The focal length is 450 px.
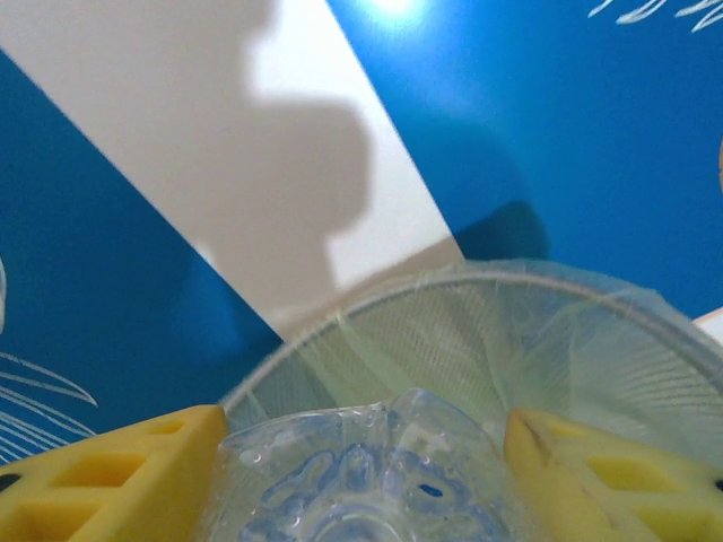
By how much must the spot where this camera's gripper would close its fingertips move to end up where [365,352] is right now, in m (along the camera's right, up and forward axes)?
(0.002, -0.015, 0.171)

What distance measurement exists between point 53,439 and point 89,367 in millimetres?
81

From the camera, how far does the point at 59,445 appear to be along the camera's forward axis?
313 mm

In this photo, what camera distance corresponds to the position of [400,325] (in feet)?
0.842

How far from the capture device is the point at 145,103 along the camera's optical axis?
19.7 cm

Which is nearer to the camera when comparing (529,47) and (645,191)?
(529,47)

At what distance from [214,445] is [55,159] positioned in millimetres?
186

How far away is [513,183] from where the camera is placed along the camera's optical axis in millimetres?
239

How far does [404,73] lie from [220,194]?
107 millimetres

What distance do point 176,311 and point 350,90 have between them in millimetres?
159

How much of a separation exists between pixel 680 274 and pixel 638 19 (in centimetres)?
16.8

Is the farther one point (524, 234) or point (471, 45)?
point (524, 234)

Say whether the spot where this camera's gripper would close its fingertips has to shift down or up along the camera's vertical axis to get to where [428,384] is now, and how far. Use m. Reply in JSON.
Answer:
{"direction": "down", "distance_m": 0.038}

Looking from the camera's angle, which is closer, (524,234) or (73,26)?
(73,26)

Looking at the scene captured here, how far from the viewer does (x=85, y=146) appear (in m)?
0.204

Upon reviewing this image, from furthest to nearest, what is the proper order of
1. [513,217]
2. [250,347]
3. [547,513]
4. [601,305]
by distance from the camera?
1. [250,347]
2. [513,217]
3. [601,305]
4. [547,513]

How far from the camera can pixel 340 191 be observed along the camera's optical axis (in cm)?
23.0

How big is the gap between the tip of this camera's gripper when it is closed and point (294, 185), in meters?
0.156

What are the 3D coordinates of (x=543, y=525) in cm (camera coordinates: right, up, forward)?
(3.1, -4.3, 7.4)

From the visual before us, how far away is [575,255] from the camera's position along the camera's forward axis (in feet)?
0.883

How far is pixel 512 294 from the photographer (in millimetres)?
214

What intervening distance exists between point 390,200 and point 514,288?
78 mm

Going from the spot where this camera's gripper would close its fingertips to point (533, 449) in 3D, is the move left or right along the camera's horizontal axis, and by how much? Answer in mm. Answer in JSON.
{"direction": "right", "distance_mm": 29}

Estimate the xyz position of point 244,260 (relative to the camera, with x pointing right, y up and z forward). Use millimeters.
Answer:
(-64, 6, 246)

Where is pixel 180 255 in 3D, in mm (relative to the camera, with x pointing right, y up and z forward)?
(-97, 8, 240)

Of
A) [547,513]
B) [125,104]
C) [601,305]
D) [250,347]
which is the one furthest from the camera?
[250,347]

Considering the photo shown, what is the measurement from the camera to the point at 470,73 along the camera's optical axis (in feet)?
0.674
